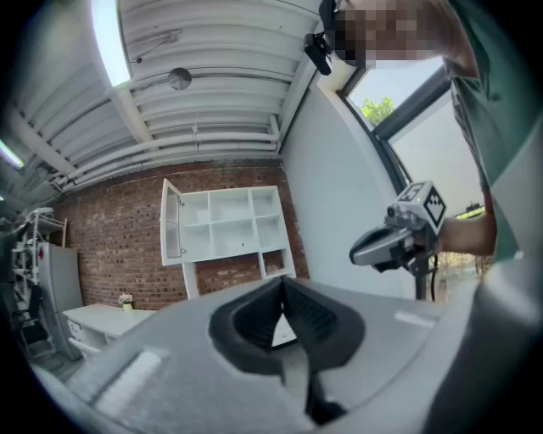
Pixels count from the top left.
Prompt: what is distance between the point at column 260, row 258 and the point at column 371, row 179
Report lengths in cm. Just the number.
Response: 109.1

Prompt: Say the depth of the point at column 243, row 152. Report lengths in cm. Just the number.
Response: 155.7

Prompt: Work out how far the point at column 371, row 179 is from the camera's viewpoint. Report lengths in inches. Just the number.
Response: 27.9

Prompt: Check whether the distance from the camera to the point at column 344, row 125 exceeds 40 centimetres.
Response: Yes

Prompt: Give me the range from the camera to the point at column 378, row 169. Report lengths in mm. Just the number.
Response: 708

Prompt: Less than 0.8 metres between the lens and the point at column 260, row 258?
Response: No

